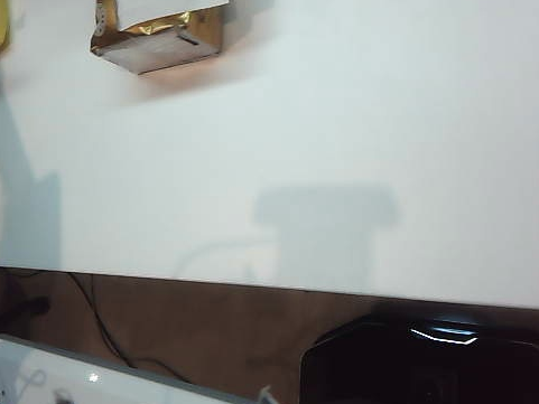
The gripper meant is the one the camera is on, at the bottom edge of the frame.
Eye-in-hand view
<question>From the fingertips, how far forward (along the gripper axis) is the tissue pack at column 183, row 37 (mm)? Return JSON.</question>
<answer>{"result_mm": 316}</answer>
